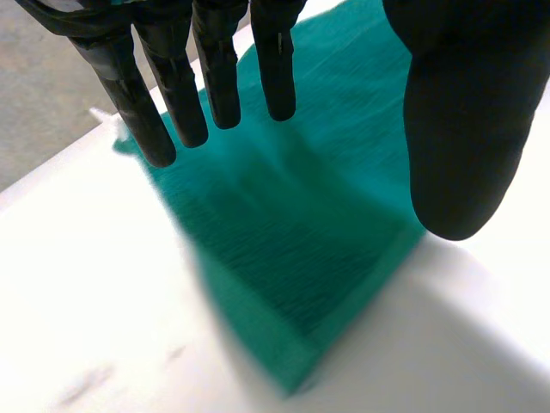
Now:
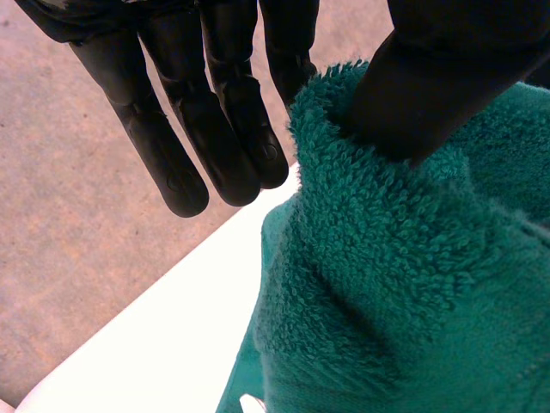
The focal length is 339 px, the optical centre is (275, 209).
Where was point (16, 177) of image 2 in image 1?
out of view
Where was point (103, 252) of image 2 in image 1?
[47, 72]
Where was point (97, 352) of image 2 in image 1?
[44, 174]
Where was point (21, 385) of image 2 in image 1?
out of view
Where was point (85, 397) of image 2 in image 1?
[32, 201]
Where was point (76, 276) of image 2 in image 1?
[15, 95]
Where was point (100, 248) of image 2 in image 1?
[43, 65]
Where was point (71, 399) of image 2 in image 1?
[17, 206]
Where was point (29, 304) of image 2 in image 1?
out of view
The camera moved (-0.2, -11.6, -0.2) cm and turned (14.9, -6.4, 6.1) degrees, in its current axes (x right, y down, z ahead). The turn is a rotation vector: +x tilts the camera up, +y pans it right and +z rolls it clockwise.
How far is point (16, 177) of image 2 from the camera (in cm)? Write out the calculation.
Same point in image 1: out of view, so can't triangulate
Depth ≈ 56.6 cm
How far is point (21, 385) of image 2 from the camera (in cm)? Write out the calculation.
Same point in image 1: out of view, so can't triangulate
Depth ≈ 61.0 cm
